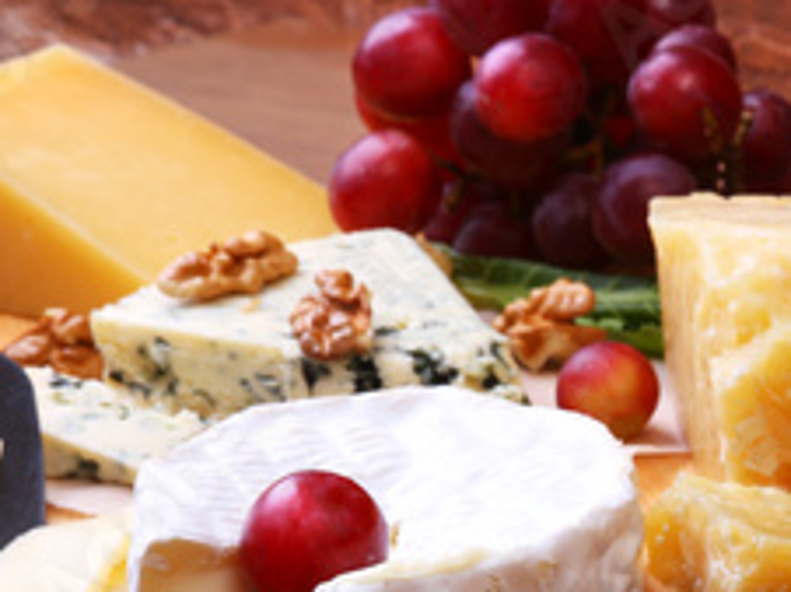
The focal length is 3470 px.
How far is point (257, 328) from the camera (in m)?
0.722
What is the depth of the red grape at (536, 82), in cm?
77.6
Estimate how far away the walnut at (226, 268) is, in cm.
73.5
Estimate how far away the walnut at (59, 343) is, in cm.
74.9
